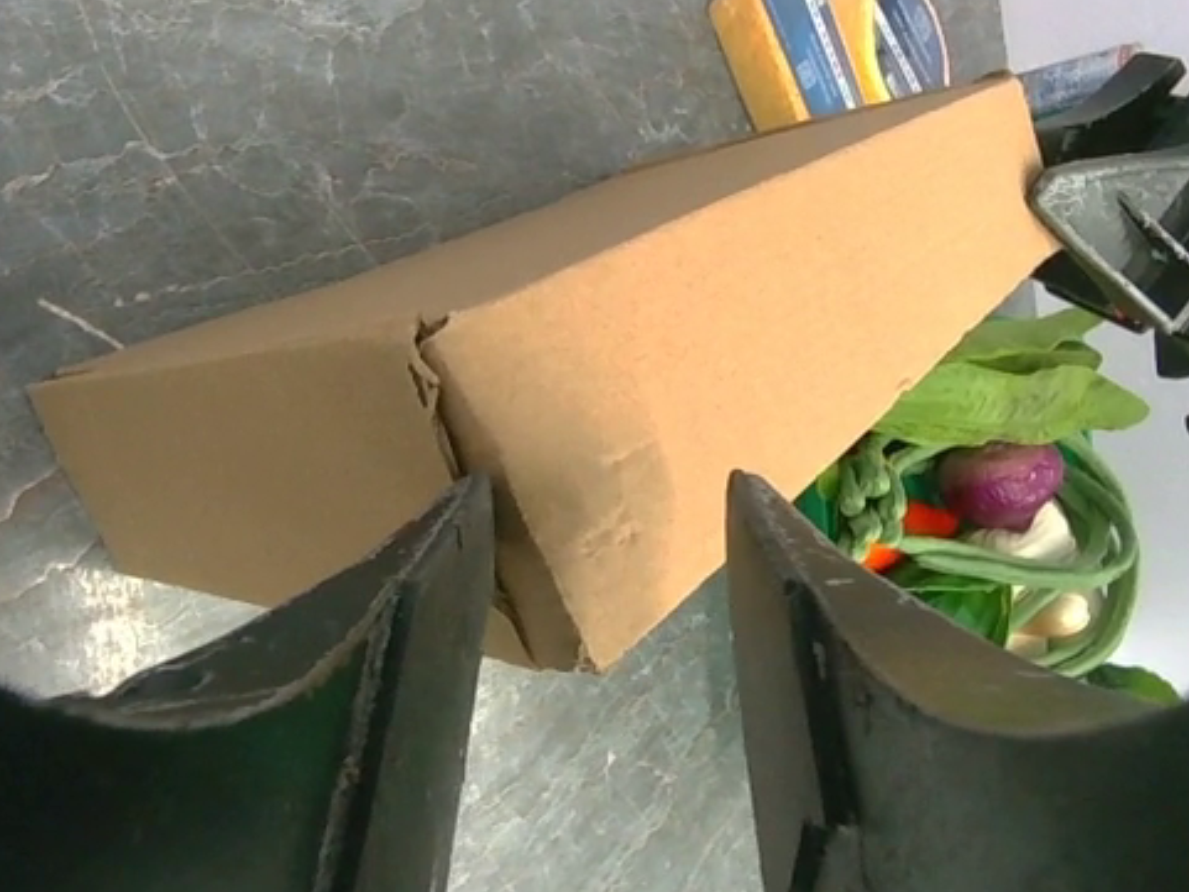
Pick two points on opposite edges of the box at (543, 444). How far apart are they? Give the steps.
Real span ≈ 26.4 cm
Edge pixels: (159, 580), (1022, 277)
Span in pixels = √((1022 - 159)² + (580 - 277)²) = 915 px
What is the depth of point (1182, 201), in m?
0.340
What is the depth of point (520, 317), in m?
0.152
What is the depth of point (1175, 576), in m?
0.808
